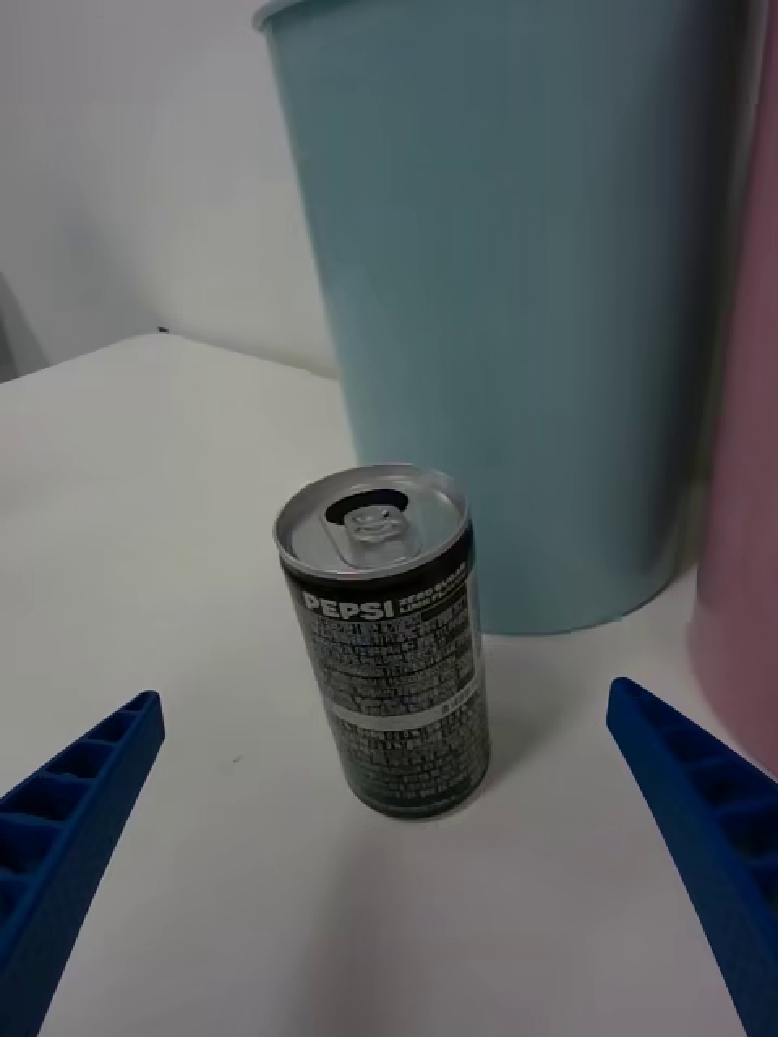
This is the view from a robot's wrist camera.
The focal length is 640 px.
1. How wide must the gripper open to fit around the can at <389, 640>?
4.9 centimeters
2. how big is the can at <389, 640> lengthwise
11.2 centimeters
